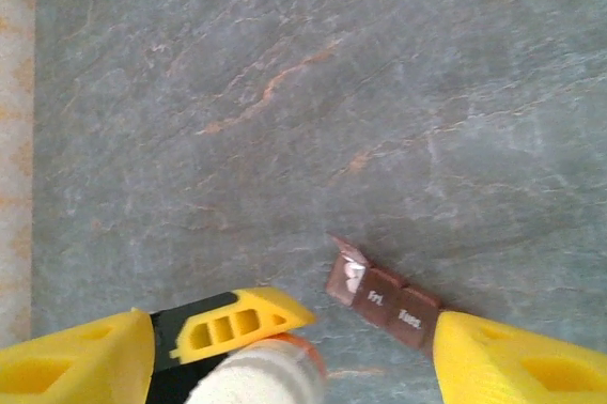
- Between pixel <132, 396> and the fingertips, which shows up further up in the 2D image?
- the fingertips
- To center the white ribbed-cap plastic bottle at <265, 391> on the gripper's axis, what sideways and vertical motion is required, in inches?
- 0.4 inches left; 1.9 inches down
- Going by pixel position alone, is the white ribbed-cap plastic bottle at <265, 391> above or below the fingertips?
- below
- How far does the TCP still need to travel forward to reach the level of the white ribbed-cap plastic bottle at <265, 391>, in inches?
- 0.8 inches
